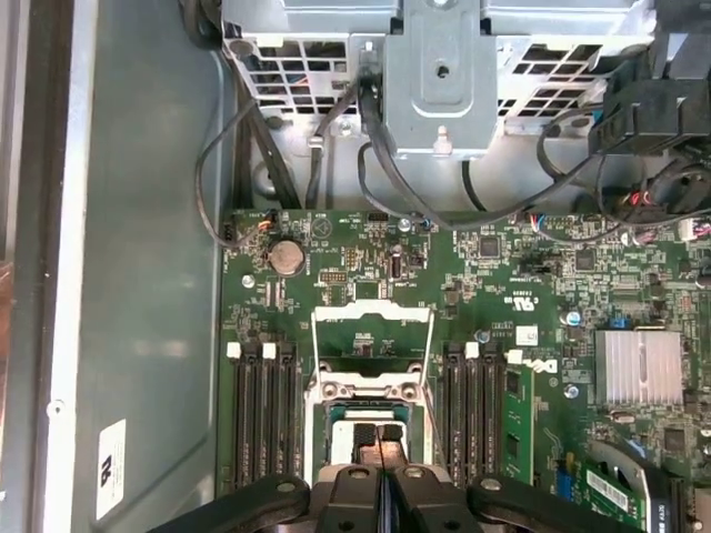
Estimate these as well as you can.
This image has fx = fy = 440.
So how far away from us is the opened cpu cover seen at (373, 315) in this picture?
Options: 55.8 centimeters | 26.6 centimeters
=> 26.6 centimeters
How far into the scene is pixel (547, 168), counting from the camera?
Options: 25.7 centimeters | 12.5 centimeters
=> 25.7 centimeters
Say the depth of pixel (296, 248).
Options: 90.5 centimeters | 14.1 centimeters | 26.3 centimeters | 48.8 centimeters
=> 26.3 centimeters
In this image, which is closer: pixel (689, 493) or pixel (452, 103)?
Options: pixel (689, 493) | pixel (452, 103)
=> pixel (452, 103)
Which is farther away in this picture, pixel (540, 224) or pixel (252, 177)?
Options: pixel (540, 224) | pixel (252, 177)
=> pixel (252, 177)
